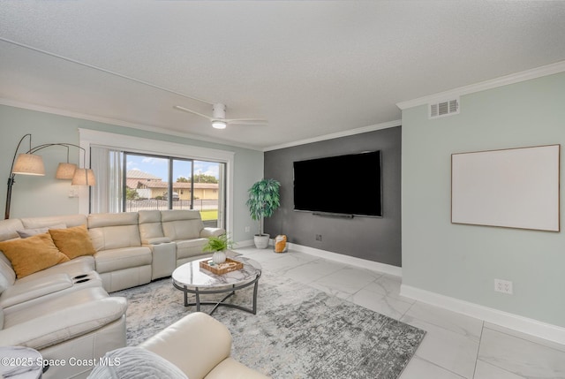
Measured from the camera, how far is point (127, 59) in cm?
209

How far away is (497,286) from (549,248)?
587 mm

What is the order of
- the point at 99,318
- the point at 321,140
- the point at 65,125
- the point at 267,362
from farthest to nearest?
the point at 321,140 > the point at 65,125 > the point at 267,362 > the point at 99,318

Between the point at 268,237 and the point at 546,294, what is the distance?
4515 mm

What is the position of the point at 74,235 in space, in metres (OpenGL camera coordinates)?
(-2.66, -0.59, -2.88)

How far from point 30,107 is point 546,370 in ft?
20.7

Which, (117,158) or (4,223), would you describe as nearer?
(4,223)

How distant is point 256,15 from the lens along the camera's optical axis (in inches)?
60.9

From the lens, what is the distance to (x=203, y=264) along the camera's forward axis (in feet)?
8.84

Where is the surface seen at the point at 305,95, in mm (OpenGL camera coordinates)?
(293, 1172, -2816)

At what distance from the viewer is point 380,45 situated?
1854mm

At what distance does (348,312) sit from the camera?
8.42 ft

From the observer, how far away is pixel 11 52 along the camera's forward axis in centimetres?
199

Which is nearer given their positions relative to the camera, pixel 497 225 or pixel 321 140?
pixel 497 225

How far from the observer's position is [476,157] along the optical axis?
98.0 inches

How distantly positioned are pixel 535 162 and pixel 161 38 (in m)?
3.58

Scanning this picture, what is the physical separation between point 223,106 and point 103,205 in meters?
2.70

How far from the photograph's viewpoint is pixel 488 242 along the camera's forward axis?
2434 millimetres

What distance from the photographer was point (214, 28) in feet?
5.51

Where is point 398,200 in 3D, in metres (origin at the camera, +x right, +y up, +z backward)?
(1.93, -0.18, -3.75)

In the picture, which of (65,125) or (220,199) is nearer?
(65,125)

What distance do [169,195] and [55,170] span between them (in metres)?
1.71

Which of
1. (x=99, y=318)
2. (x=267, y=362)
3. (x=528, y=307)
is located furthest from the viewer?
(x=528, y=307)
